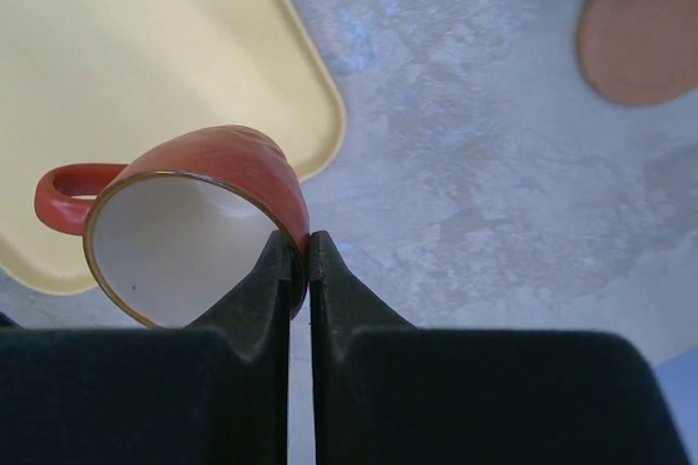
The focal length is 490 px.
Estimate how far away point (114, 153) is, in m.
0.27
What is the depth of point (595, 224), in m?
0.31
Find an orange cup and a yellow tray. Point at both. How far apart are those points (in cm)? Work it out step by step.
Orange cup: pixel (178, 223), depth ≈ 17.0 cm
Yellow tray: pixel (87, 20), depth ≈ 23.7 cm
Offset in the image plane ≈ 11.2 cm
Depth offset = 23.7 - 17.0 = 6.7 cm
Straight-line distance = √(offset in the image plane² + depth offset²) = √(11.2² + 6.7²) = 13.1 cm
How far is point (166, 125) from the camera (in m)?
0.26
